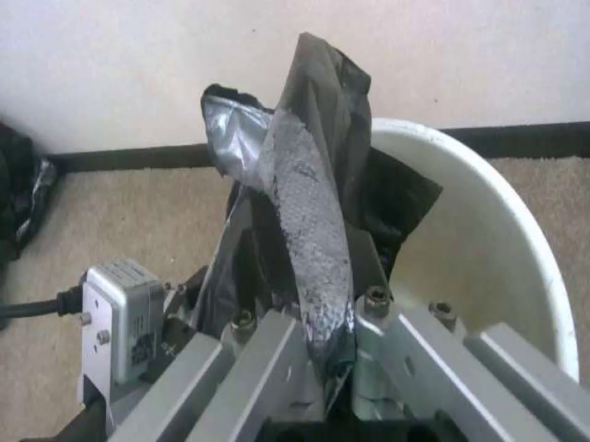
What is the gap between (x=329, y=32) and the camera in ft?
1.329

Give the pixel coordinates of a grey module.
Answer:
(122, 320)

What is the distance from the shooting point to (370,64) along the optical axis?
43.4cm

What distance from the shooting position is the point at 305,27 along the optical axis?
15.83 inches
